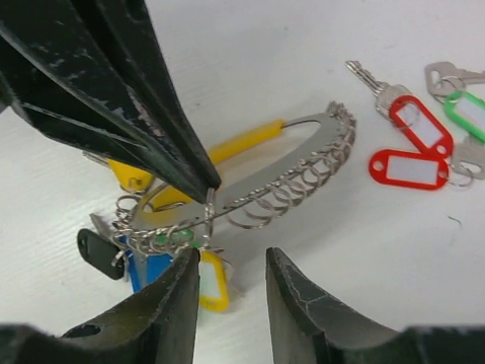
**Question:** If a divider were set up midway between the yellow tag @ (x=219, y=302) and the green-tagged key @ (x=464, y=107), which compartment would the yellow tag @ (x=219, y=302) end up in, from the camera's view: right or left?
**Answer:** left

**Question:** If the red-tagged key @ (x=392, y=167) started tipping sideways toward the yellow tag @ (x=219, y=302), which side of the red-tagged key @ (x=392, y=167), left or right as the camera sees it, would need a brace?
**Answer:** left

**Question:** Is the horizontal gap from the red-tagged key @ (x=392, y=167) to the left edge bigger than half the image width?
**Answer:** yes

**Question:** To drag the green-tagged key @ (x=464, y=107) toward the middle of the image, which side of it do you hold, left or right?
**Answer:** left

